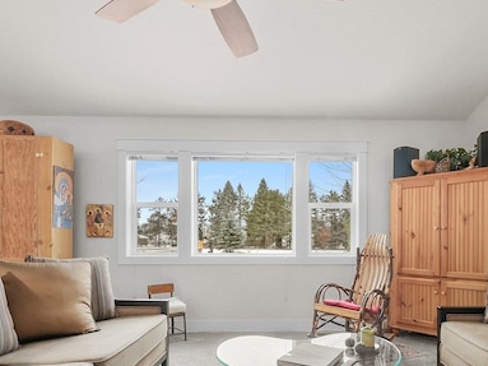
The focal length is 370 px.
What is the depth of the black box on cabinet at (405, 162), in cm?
412.9
